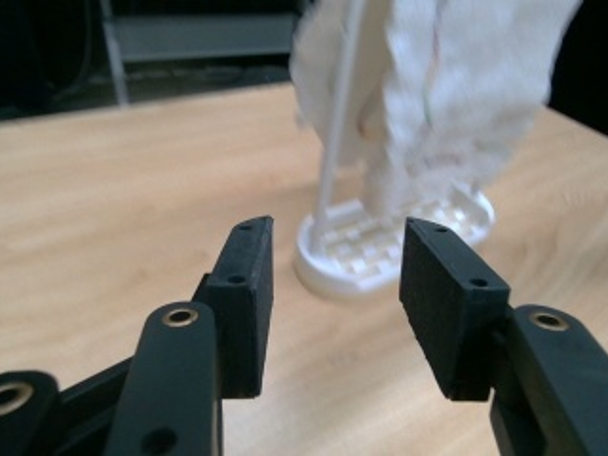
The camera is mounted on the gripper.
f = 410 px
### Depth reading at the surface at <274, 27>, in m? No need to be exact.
Around 1.70 m.

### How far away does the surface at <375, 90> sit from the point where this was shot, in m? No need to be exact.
The camera is 0.20 m from the surface at <375, 90>.

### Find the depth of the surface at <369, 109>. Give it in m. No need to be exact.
Maybe 0.21 m.

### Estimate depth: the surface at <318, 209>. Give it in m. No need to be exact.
Maybe 0.24 m.

